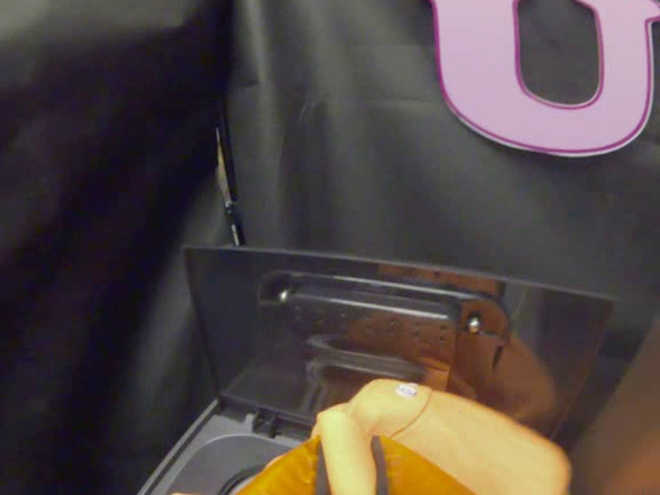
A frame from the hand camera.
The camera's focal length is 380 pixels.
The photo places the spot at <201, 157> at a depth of 0.452 m.
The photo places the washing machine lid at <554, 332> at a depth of 0.239 m.
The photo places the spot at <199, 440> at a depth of 0.309 m.
